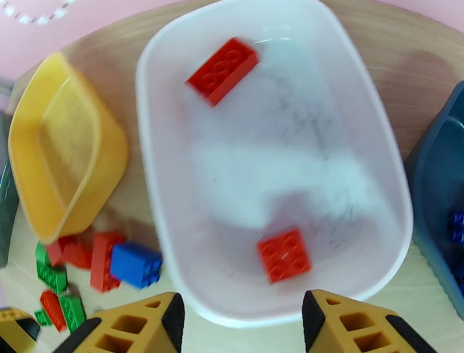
Measuring the green sloped brick at 71,304's sideways offset from the gripper along the camera's left-to-right axis, is it negative or positive?
Options: positive | negative
negative
Suppose a grasp at the current spot misses the blue lego at 136,265. Seen from the camera, which side of the empty grasp is the blue lego at 136,265 on, right or left?
Options: left | right
left
For the longest reach from an image edge to the blue lego at 136,265, should the arm enter from the left or right edge?
Options: right | left
right
Would a small pan to the right move the green sloped brick at 71,304 closer to the edge of the picture?
Options: no | yes
yes
